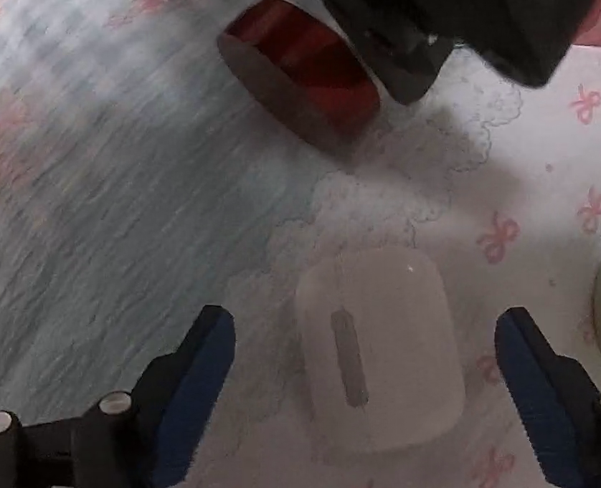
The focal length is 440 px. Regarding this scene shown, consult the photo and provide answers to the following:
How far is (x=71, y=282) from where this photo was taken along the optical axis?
0.407 ft

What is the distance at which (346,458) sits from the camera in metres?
0.107

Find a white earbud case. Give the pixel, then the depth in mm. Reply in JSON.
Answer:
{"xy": [379, 350], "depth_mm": 110}

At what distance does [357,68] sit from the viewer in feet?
0.309

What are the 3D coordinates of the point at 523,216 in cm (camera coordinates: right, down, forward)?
(6.1, -0.7, 11.0)

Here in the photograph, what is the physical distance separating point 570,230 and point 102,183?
140 mm

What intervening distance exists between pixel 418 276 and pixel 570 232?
4.7 cm

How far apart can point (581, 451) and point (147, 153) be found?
13.2 cm

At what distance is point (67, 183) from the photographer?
0.424ft

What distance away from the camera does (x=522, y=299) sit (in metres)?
0.107

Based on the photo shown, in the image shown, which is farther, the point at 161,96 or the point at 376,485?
the point at 161,96

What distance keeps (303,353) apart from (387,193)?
4.8cm

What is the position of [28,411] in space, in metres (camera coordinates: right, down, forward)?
(-0.093, 0.058, 0.120)

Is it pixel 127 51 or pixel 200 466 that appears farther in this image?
pixel 127 51

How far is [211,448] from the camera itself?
4.41 inches

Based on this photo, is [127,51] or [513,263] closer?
[513,263]

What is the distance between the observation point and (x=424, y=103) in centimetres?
11.9

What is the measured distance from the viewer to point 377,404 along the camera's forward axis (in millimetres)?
108
